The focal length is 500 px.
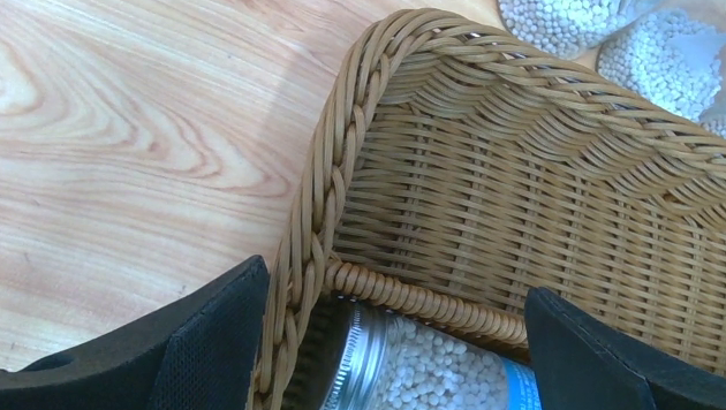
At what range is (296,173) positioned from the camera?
0.22 metres

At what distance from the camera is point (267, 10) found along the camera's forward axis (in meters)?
0.23

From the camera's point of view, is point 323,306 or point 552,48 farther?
point 552,48

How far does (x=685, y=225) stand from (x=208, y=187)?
239mm

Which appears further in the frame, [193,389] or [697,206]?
[697,206]

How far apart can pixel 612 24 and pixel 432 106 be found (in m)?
0.10

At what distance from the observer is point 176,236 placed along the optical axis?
0.687ft

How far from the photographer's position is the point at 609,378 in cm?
8.5

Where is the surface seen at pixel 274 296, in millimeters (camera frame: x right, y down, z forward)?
(-26, 28, 153)

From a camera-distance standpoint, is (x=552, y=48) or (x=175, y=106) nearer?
(x=175, y=106)

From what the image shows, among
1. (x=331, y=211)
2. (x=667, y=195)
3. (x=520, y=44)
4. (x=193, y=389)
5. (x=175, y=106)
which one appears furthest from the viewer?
(x=667, y=195)

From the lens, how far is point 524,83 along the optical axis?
187 mm

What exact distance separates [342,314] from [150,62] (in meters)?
0.14

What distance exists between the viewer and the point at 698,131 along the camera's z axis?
19.5 cm

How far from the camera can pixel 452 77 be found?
0.650 ft

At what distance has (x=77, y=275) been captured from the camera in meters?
0.20

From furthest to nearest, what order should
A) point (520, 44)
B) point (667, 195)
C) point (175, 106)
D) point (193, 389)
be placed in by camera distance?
point (667, 195), point (175, 106), point (520, 44), point (193, 389)

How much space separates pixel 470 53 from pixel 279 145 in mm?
91

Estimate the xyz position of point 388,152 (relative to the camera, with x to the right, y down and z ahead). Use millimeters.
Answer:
(12, -23, 223)

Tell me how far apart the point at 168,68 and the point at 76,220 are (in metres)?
0.07

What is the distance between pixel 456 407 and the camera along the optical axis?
0.15 meters

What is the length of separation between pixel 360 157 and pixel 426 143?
32mm

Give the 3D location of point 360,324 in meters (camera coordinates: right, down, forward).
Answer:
(-0.001, 0.038, 0.158)
